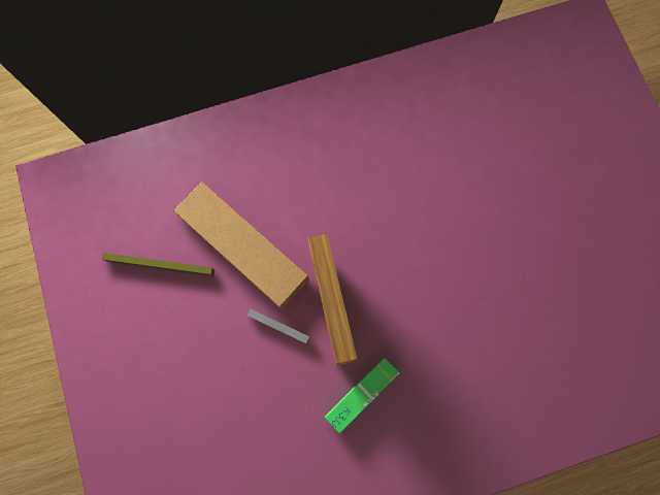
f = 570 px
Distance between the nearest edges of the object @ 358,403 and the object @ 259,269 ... 5.1 in
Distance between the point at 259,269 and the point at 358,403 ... 7.8 in
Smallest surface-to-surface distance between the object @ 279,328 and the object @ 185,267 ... 2.6 in
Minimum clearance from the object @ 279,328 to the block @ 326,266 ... 0.9 in
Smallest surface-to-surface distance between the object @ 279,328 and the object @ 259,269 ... 0.6 in
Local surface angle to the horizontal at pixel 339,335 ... 0°
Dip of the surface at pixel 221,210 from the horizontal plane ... 0°
